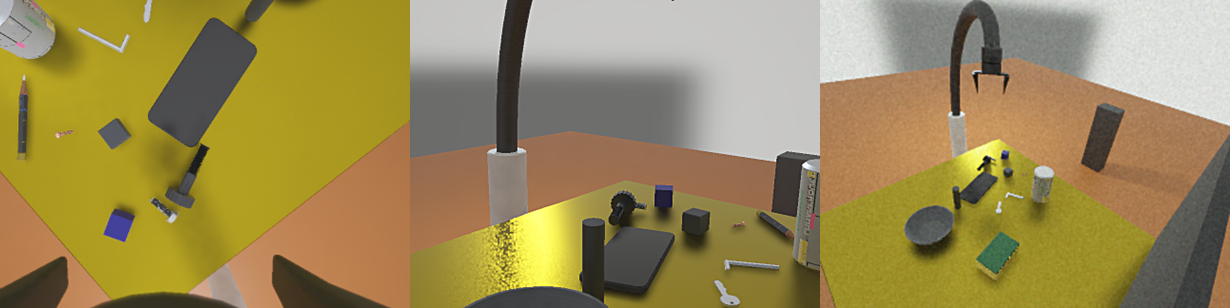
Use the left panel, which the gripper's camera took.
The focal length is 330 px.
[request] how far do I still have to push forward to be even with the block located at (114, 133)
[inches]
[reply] Around 11.4 inches forward.
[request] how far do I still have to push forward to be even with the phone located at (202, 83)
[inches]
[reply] Around 12.5 inches forward.
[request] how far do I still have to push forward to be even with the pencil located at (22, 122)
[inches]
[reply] Around 12.1 inches forward.
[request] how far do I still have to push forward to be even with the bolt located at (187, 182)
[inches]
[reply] Around 11.5 inches forward.
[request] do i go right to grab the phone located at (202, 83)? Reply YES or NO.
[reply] YES.
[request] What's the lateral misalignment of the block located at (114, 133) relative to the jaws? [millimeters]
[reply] Just about 75 millimeters to the left.
